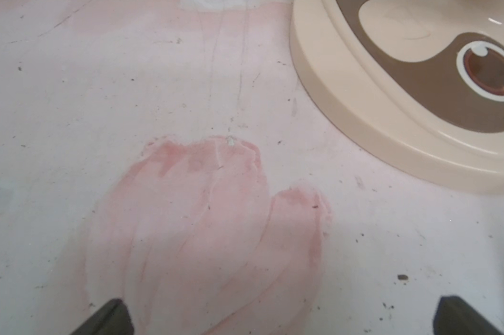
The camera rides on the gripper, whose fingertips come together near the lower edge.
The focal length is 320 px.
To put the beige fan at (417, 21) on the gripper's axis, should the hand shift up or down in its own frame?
up
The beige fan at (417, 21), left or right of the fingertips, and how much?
right by 0.08 meters
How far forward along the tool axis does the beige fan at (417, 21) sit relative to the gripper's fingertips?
0.15 meters
